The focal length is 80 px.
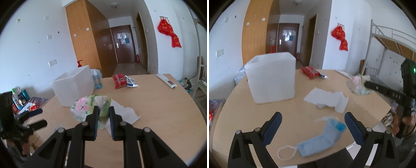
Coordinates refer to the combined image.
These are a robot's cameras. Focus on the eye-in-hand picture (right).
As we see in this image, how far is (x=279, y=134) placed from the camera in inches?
7.06

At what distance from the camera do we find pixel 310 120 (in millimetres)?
237

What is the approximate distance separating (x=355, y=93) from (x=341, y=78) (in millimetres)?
422

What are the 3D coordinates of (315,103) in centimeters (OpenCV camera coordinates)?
(1.0, 5.3, 30.7)

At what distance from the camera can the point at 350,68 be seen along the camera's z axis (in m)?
2.103

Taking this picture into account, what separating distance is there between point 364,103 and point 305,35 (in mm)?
3322

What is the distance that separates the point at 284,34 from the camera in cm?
295.0

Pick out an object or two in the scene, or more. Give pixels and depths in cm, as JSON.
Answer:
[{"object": "door", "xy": [287, 38], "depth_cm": 313.1}, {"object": "face mask", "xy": [321, 141], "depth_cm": 17.2}]

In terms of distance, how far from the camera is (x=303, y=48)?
3.008 metres

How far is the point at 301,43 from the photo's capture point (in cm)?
326.8

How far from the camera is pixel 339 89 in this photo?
1.387 ft

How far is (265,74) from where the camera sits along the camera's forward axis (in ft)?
0.695

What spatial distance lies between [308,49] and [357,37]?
5.954 ft

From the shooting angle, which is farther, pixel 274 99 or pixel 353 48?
pixel 353 48

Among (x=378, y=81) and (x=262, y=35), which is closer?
(x=262, y=35)

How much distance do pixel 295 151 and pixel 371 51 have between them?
2745 millimetres

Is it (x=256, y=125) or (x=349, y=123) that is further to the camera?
(x=256, y=125)

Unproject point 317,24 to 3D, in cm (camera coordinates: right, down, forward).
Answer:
(12.7, -187.6, 168.0)
